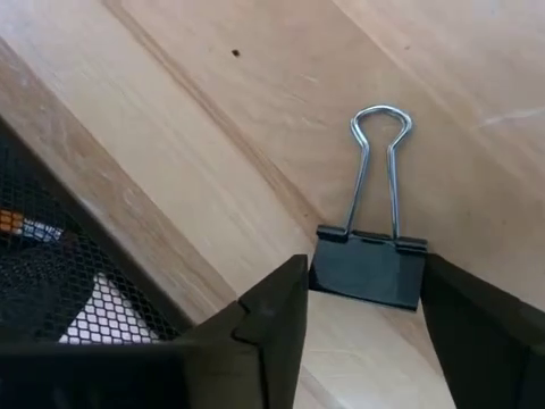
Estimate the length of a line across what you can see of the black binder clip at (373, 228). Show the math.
Actual span ≈ 5.5 cm
Edge pixels: (362, 299), (394, 106)
Apparent span = √((394 - 362)² + (299 - 106)²) = 196 px
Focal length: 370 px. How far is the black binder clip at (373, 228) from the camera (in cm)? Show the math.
Depth = focal length · actual span / apparent span = 370 · 5.5 / 196 = 10.4 cm
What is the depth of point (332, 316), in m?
0.117
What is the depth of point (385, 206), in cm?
11.0
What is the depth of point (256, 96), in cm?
10.8
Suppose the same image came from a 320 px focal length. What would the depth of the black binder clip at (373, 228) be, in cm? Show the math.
Depth = focal length · actual span / apparent span = 320 · 5.5 / 196 = 9.0 cm
